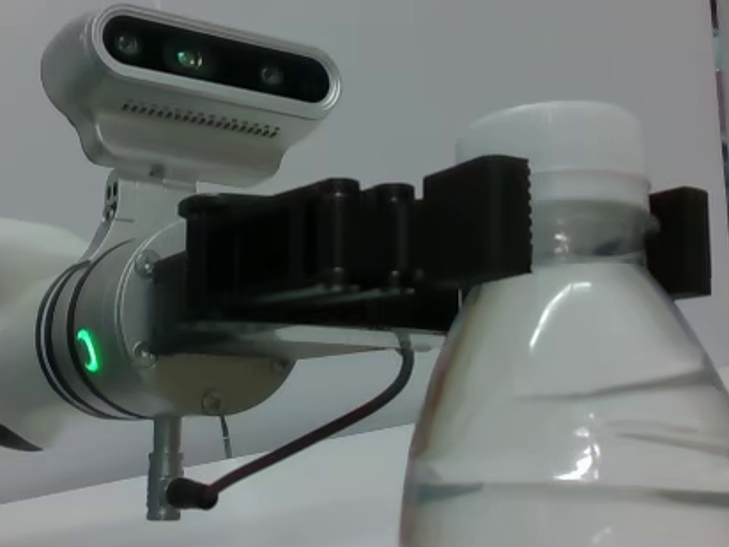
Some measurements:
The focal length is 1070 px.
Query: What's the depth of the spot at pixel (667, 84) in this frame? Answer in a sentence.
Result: From the viewpoint of this photo, the spot at pixel (667, 84) is 813 mm away.
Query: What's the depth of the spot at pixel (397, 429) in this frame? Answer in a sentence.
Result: From the viewpoint of this photo, the spot at pixel (397, 429) is 807 mm away.
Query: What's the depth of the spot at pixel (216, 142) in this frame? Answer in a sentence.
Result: From the viewpoint of this photo, the spot at pixel (216, 142) is 317 mm away.
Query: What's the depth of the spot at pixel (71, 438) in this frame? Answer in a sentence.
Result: From the viewpoint of this photo, the spot at pixel (71, 438) is 761 mm away.
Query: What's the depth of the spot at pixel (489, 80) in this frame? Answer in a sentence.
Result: From the viewpoint of this photo, the spot at pixel (489, 80) is 786 mm away.
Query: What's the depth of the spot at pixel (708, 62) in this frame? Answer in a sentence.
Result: From the viewpoint of this photo, the spot at pixel (708, 62) is 817 mm away.
